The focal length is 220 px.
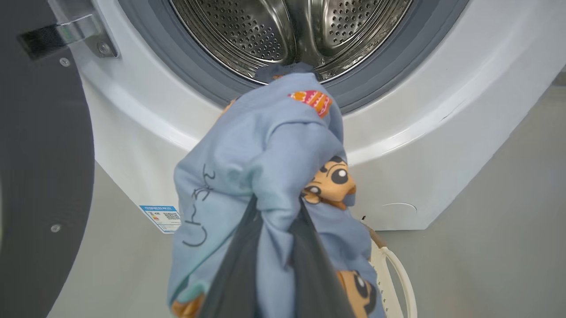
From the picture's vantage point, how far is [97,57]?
0.202 metres

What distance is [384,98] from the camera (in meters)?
0.247

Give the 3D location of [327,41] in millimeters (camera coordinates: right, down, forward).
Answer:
(106, -260, 482)

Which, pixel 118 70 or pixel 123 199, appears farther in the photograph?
pixel 123 199

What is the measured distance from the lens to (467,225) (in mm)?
442

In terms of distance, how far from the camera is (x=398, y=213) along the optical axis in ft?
1.301

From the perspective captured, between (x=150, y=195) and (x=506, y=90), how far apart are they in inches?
19.76

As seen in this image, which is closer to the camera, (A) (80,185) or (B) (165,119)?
(A) (80,185)

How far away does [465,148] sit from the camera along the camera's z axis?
277 millimetres

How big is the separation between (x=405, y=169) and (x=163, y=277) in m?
0.466

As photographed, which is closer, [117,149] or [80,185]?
[80,185]

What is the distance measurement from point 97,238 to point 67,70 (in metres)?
0.448

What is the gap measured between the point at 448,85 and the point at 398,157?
0.338ft

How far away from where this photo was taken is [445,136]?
263mm

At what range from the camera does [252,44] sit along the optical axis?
1.577 ft

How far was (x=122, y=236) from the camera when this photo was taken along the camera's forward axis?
458mm

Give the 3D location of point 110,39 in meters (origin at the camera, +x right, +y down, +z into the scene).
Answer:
(-0.161, -0.109, 0.194)
